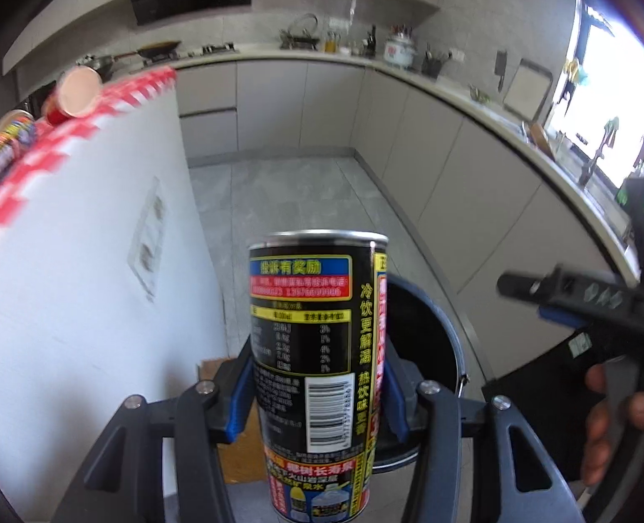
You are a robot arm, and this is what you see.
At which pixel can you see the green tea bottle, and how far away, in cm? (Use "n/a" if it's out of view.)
n/a
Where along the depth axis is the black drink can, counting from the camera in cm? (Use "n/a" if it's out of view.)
7.3
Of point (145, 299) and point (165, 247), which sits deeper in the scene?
point (165, 247)
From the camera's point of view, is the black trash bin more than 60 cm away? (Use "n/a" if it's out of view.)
No.
